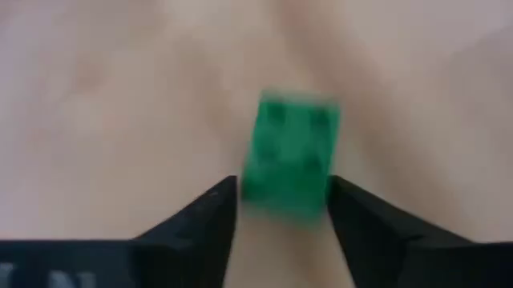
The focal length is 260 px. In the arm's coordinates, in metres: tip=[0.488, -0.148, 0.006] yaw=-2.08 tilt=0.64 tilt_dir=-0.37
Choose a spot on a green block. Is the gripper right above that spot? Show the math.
Green block: pixel (285, 174)
Going straight down, the gripper lands at: (282, 191)
Offset right in the image: about 0.001 m
Offset up in the image: about 0.004 m
Image right, in the arm's axes = (cos(yaw), sin(yaw)) = (cos(-2.08), sin(-2.08)) = (-0.487, -0.873)
Image up, in the arm's axes = (-sin(yaw), cos(yaw)) = (0.873, -0.487)
Move = offset right * image right + offset up * image up = 0.001 * (-0.487, -0.873) + 0.004 * (0.873, -0.487) = (0.003, -0.003) m
Target = tip + move = (0.488, -0.148) + (0.003, -0.003) = (0.491, -0.151) m
Length of the move = sqrt(0.003^2 + (-0.003)^2) = 0.004 m
Lined up (within 0.02 m)? 0.004 < 0.02, so yes
